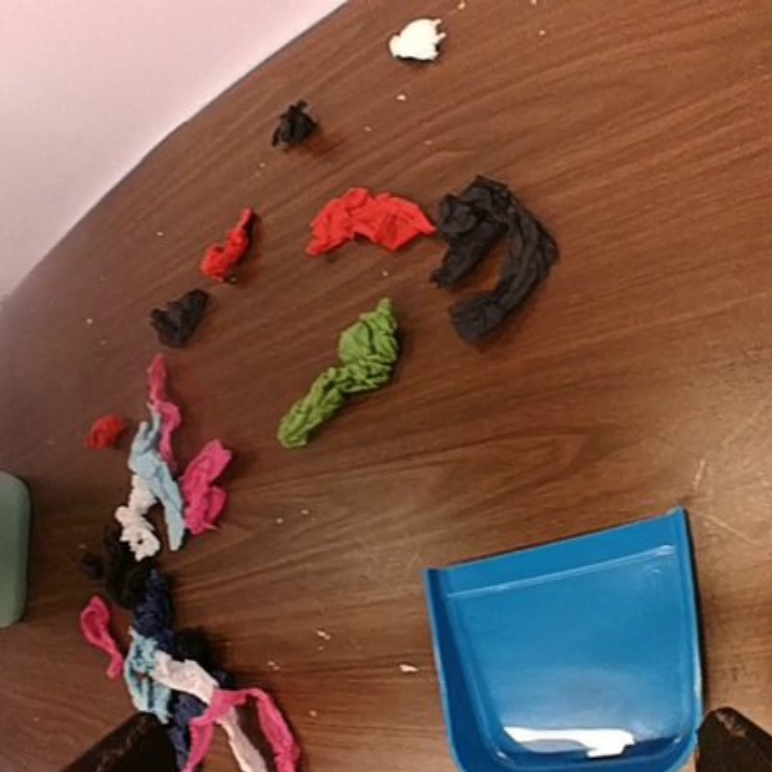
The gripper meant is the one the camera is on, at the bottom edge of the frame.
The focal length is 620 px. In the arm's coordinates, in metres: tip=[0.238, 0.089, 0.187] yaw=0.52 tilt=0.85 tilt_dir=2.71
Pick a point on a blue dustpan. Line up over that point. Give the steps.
Blue dustpan: at (568, 638)
Where the gripper would land: (668, 642)
Error right in the picture ~ -0.046 m
Error up in the picture ~ 0.002 m
Picture right, in the arm's axes = (cos(yaw), sin(yaw)) = (cos(0.52), sin(0.52)) = (0.868, 0.497)
Picture up, in the arm's axes = (-sin(yaw), cos(yaw)) = (-0.497, 0.868)
Move = error right * picture right + error up * picture up = -0.046 * (0.868, 0.497) + 0.002 * (-0.497, 0.868) = (-0.041, -0.021) m
New position = tip + move = (0.238, 0.089) + (-0.041, -0.021) = (0.197, 0.068) m
Length of the move = sqrt((-0.041)**2 + (-0.021)**2) = 0.046 m
Lined up before moving (within 0.02 m)? 0.046 >= 0.02, so no
